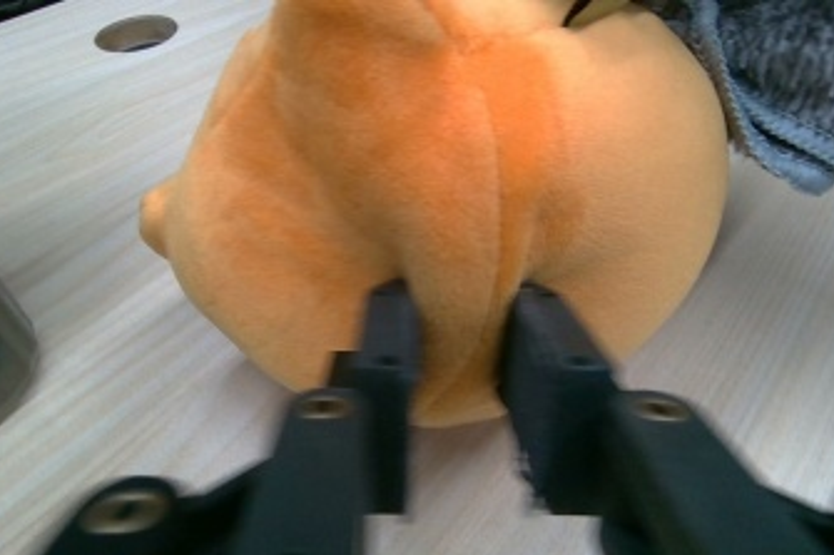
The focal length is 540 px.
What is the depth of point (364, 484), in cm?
6.1
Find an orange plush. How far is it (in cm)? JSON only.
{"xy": [466, 148], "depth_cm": 10.3}
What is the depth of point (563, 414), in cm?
7.8
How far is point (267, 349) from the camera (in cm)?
11.9
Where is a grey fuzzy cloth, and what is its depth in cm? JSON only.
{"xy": [822, 65], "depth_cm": 13.1}
